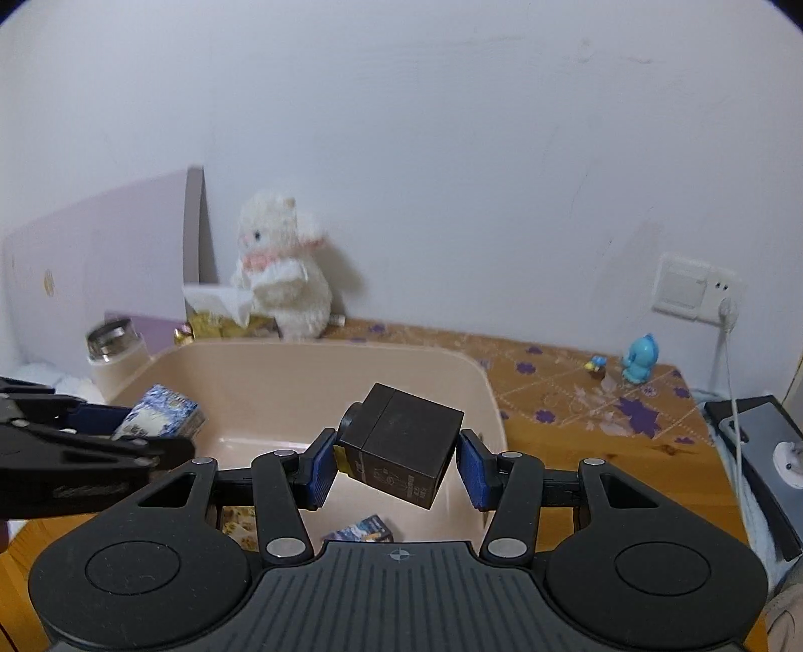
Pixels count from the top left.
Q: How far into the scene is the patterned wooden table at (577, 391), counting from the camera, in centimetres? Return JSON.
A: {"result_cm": 43.3}
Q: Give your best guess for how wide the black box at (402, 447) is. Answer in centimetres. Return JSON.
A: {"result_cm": 3.8}
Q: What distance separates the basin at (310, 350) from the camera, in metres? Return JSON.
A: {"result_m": 0.310}
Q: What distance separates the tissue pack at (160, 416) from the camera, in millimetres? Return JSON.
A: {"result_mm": 178}
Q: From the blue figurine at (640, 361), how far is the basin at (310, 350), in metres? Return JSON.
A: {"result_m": 0.411}
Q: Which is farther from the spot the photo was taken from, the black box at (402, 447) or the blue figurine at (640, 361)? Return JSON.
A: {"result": "blue figurine"}
